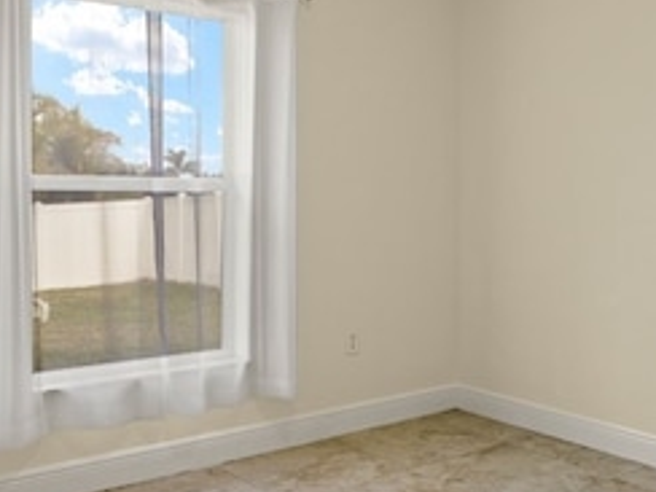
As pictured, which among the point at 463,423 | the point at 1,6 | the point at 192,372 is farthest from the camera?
the point at 463,423

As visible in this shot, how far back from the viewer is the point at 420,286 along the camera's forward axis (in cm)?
428

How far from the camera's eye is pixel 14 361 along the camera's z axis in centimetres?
297

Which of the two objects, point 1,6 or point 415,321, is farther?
point 415,321

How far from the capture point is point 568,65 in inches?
148

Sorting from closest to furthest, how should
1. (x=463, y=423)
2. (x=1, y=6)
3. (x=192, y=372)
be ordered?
(x=1, y=6), (x=192, y=372), (x=463, y=423)

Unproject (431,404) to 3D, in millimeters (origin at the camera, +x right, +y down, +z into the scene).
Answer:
(568, 845, 4319)

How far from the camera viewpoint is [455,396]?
4.43 meters

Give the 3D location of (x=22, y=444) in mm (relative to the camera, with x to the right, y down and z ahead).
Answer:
(-1084, 709, 3009)

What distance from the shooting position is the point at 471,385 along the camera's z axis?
437 cm

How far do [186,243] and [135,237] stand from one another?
0.23 meters

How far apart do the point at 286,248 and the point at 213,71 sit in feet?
2.72

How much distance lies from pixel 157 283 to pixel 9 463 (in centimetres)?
85

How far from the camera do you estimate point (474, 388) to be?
4349mm

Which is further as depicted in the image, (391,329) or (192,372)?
(391,329)

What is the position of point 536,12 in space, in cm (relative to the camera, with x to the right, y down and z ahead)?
(105, -117, 391)

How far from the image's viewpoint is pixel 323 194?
153 inches

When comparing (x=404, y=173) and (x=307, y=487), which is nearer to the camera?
(x=307, y=487)

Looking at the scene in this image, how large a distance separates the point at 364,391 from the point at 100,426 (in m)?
1.37

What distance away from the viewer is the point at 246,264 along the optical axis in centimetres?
356

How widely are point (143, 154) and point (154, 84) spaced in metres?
0.28

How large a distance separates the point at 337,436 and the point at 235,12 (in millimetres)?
2041

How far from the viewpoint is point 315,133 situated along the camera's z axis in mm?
3832
